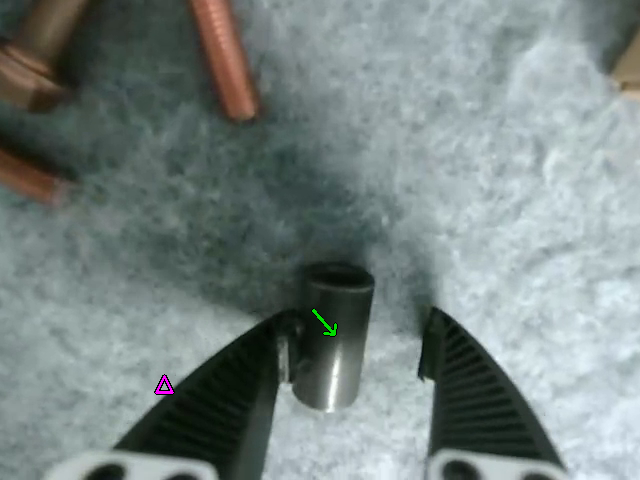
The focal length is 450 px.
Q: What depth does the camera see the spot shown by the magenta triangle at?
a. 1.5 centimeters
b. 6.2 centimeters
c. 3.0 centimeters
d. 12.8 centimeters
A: d. 12.8 centimeters
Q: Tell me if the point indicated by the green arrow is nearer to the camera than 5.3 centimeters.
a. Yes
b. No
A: b. No
